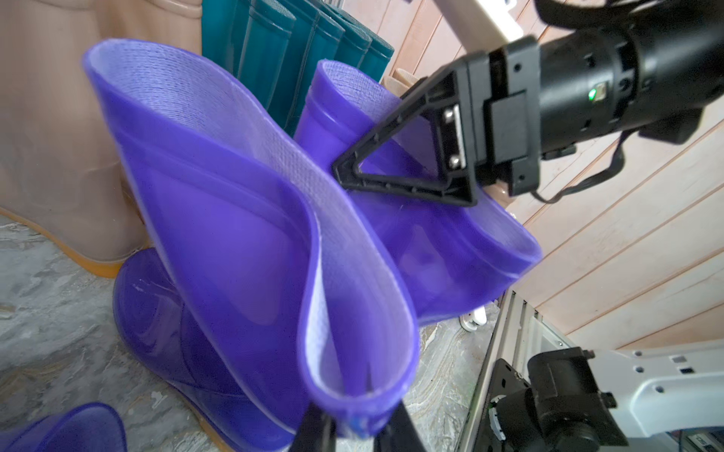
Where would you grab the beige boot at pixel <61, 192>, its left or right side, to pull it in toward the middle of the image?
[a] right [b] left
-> [a] right
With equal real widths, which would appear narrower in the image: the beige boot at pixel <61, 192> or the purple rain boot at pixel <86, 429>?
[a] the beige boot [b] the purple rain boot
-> [a] the beige boot
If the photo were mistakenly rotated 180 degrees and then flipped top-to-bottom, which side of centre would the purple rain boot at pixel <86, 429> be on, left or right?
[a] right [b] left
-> [a] right
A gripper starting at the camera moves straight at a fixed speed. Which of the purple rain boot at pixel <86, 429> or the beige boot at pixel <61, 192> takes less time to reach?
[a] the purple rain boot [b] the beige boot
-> [a] the purple rain boot
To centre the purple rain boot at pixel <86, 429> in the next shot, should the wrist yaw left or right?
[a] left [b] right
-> [a] left
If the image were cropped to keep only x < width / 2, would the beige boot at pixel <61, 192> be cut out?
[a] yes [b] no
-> [b] no
